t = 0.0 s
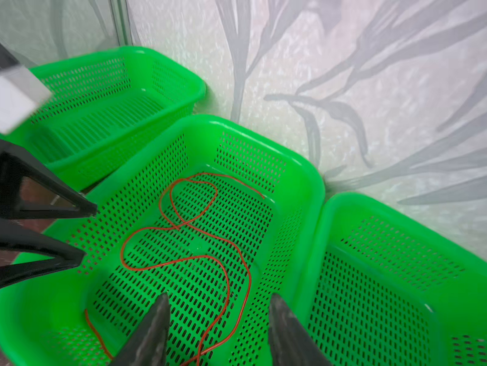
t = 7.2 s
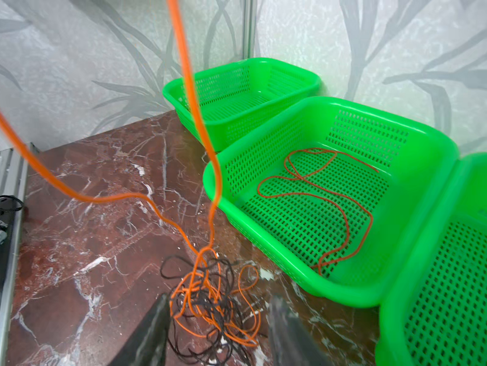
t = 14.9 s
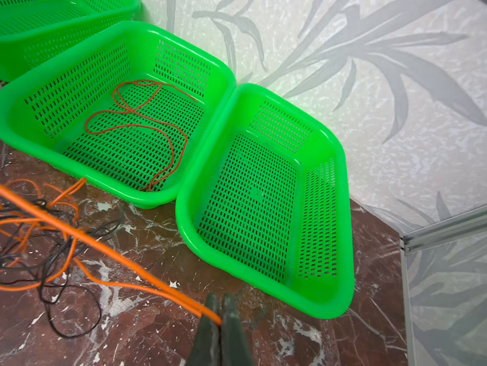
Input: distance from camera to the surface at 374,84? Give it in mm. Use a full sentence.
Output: The image puts the surface at 374,84 at a depth of 441 mm.
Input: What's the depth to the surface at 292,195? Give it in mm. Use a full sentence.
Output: The depth of the surface at 292,195 is 474 mm.
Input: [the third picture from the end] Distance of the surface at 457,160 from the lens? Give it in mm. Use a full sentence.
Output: From the lens, the surface at 457,160 is about 300 mm away.
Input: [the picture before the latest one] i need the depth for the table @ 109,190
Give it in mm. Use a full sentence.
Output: The depth of the table @ 109,190 is 405 mm.
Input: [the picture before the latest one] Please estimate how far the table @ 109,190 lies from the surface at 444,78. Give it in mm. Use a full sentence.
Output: The real-world distance between the table @ 109,190 and the surface at 444,78 is approximately 660 mm.
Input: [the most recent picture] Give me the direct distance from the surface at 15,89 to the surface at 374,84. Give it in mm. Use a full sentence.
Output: A string stretched from the surface at 15,89 to the surface at 374,84 would measure 590 mm.
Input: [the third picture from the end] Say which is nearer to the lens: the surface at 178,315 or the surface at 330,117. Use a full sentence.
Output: The surface at 178,315 and the surface at 330,117 differ in depth, and the closer of them is the surface at 178,315.
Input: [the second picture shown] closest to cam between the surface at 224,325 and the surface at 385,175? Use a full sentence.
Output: In the depth comparison of the surface at 224,325 and the surface at 385,175, the closer one is the surface at 224,325.
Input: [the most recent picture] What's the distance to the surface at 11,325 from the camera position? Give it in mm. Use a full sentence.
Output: The distance from the camera to the surface at 11,325 is 196 mm.
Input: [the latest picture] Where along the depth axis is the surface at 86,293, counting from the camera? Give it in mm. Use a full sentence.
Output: The distance from the camera to the surface at 86,293 is 239 mm.
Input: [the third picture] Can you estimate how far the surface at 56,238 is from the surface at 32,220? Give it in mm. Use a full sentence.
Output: In the real scene, the surface at 32,220 and the surface at 56,238 are separated by 38 mm, point to point.
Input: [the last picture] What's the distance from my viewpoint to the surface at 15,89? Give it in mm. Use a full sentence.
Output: From the lens, the surface at 15,89 is about 232 mm away.
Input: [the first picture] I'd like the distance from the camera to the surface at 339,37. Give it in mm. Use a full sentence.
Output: The depth of the surface at 339,37 is 300 mm.
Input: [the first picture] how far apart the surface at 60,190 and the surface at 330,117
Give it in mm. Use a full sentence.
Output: Taking depth into account, the surface at 60,190 and the surface at 330,117 are 376 mm apart.
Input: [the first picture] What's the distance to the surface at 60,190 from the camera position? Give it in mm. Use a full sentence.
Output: Along the camera's viewing axis, the surface at 60,190 is 167 mm out.
